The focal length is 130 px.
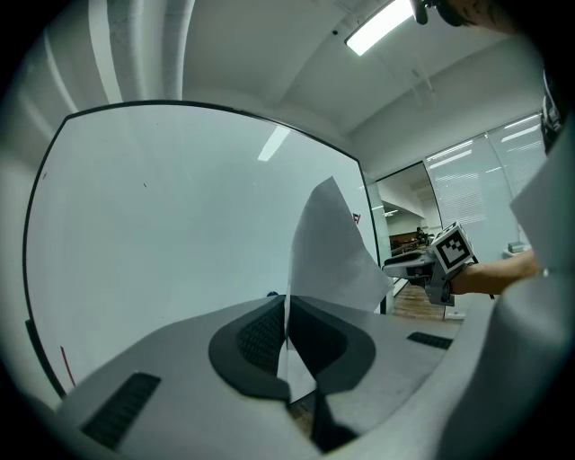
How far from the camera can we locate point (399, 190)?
2.068m

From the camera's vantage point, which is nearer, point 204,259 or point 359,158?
point 204,259

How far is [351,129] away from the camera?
2.313 metres

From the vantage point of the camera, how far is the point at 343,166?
52.5 centimetres

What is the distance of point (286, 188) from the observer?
0.348 m

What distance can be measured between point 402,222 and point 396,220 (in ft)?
0.378

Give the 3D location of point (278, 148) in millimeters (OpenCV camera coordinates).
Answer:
(-30, -236, 357)

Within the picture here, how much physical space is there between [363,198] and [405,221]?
8.464 feet

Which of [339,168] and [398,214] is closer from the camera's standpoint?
[339,168]

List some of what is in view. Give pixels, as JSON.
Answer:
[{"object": "paper", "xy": [327, 252]}]

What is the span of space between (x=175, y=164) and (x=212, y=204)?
121 mm

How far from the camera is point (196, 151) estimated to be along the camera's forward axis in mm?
242

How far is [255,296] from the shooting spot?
263mm

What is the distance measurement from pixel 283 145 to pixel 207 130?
0.698 feet

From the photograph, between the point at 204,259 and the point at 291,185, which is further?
the point at 291,185

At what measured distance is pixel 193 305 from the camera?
0.659 ft

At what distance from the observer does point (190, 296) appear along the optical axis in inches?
7.94

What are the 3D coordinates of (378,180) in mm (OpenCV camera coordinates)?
(1745, -970, 2254)
